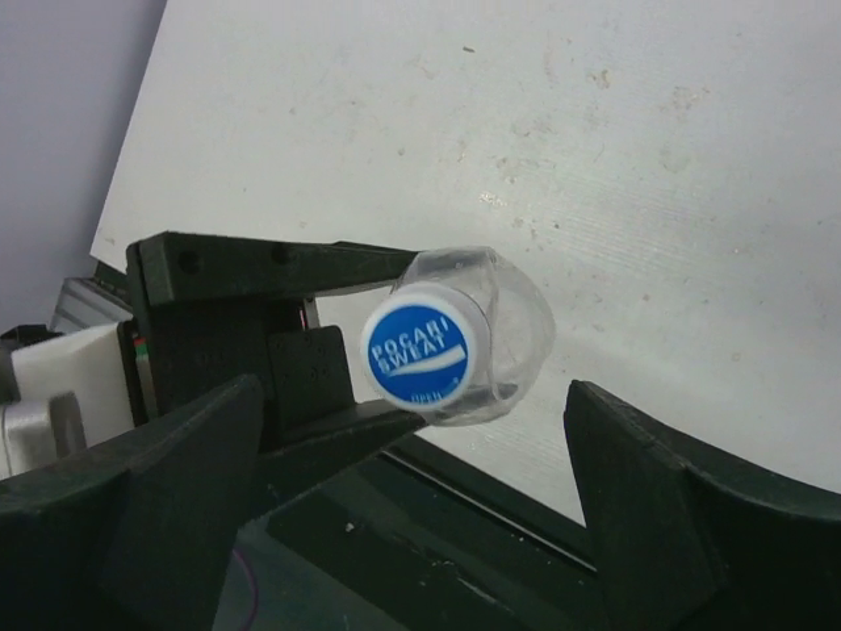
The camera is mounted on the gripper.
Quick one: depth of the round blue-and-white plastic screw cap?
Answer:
approximately 13.4 cm
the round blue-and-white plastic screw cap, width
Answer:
approximately 2.9 cm
